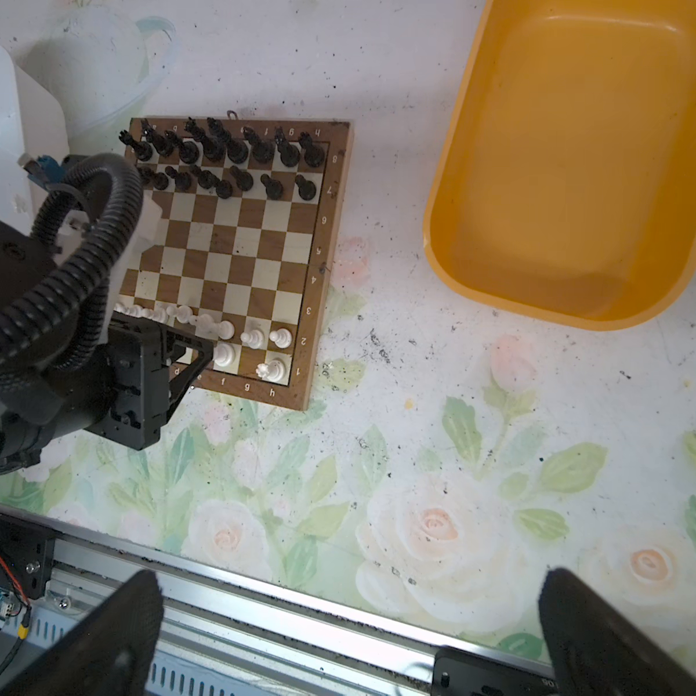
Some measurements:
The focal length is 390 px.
left or right for the yellow tray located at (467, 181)
right
Can you tell how far the yellow tray is from the camera?
about 32.0 centimeters
in the cam frame, jaws up or down toward the yellow tray
up
